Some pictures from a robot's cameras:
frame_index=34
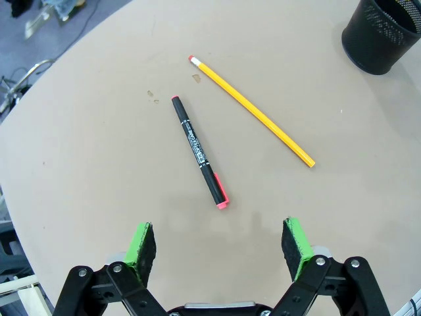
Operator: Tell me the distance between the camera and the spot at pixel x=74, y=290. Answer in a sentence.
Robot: The range from the camera to the spot at pixel x=74, y=290 is 0.078 metres.
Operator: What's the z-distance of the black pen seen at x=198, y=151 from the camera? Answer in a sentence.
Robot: As far as I can tell, the black pen seen at x=198, y=151 is 0.248 metres from the camera.
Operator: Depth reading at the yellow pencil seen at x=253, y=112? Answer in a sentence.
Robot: From the lens, the yellow pencil seen at x=253, y=112 is about 0.248 metres away.
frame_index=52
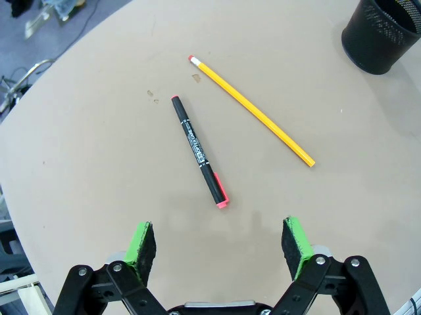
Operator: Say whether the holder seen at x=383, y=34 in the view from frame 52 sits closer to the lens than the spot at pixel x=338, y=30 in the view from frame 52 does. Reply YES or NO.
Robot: YES
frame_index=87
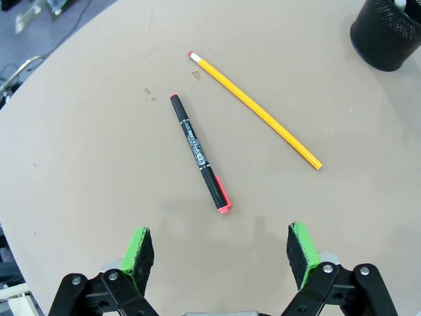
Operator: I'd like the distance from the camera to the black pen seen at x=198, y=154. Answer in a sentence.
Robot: The black pen seen at x=198, y=154 sits 0.248 metres from the camera.
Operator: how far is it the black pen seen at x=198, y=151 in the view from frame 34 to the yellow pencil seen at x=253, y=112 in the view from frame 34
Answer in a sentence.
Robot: The Euclidean distance from the black pen seen at x=198, y=151 in the view from frame 34 to the yellow pencil seen at x=253, y=112 in the view from frame 34 measures 0.072 metres.
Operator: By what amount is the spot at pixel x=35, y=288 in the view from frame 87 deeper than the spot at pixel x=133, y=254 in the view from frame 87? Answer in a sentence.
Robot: Along the optical axis, the spot at pixel x=35, y=288 in the view from frame 87 lies beyond the spot at pixel x=133, y=254 in the view from frame 87 by 0.157 metres.
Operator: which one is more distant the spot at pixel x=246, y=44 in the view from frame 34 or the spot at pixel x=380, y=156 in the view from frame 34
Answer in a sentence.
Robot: Depth comparison of the spot at pixel x=246, y=44 in the view from frame 34 and the spot at pixel x=380, y=156 in the view from frame 34: the farther is the spot at pixel x=246, y=44 in the view from frame 34.
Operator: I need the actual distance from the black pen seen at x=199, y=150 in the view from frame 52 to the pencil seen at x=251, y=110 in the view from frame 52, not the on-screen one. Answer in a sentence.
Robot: The black pen seen at x=199, y=150 in the view from frame 52 and the pencil seen at x=251, y=110 in the view from frame 52 sit about 0.070 metres from each other.
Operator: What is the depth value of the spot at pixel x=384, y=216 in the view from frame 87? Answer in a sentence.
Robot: The spot at pixel x=384, y=216 in the view from frame 87 lies at roughly 0.218 metres from the camera.
